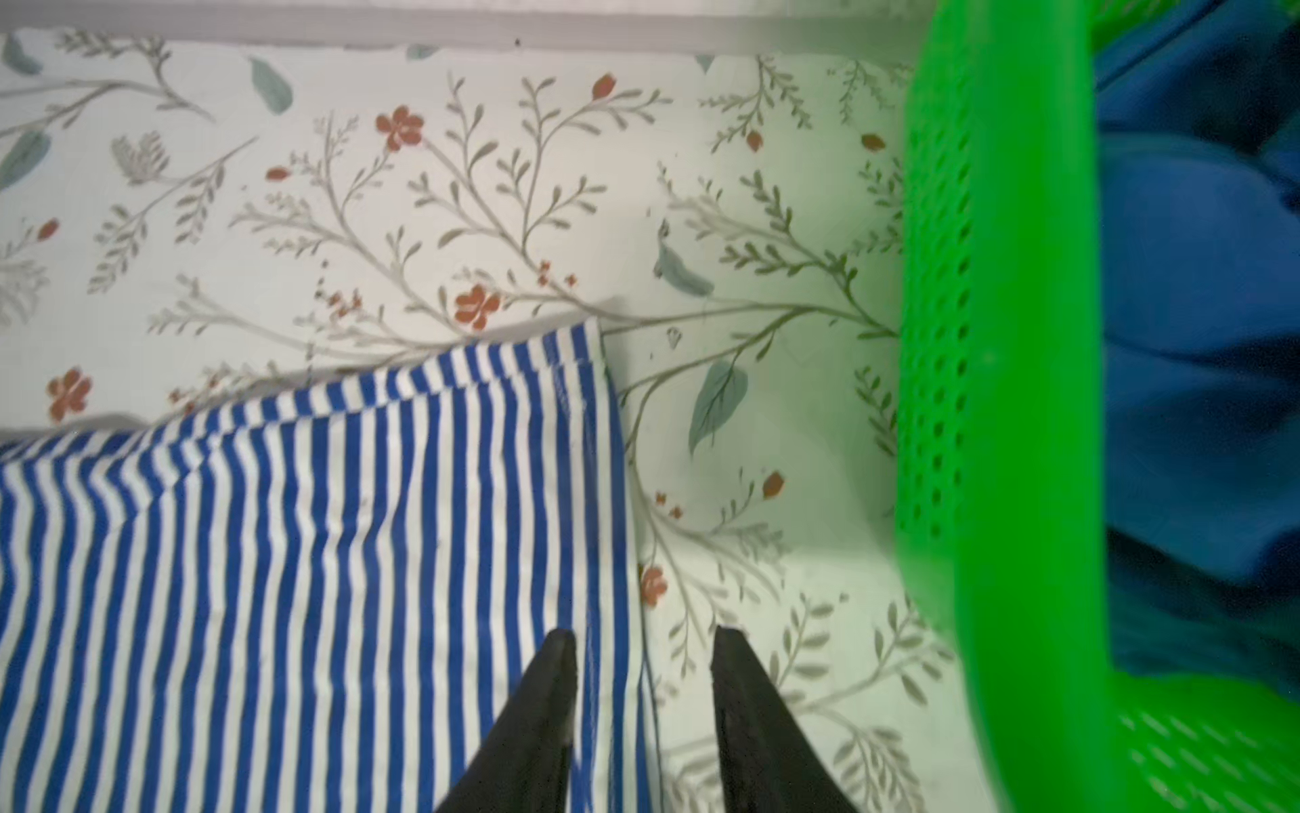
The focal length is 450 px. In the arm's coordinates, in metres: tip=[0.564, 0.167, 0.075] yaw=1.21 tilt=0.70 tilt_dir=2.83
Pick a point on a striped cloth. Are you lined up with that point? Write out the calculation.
Striped cloth: at (291, 577)
Going straight down, the gripper lands at: (648, 604)
Error right in the picture: about -0.116 m
Error up in the picture: about 0.008 m
Picture right, in the arm's axes = (cos(yaw), sin(yaw)) = (cos(1.21), sin(1.21)) = (0.353, 0.936)
Picture up, in the arm's axes = (-sin(yaw), cos(yaw)) = (-0.936, 0.353)
Move = error right * picture right + error up * picture up = -0.116 * (0.353, 0.936) + 0.008 * (-0.936, 0.353) = (-0.048, -0.106) m
Target = tip + move = (0.564, 0.167) + (-0.048, -0.106) = (0.516, 0.061) m
Length of the move = sqrt((-0.048)^2 + (-0.106)^2) = 0.116 m
Lined up (within 0.02 m)? 0.116 >= 0.02, so no
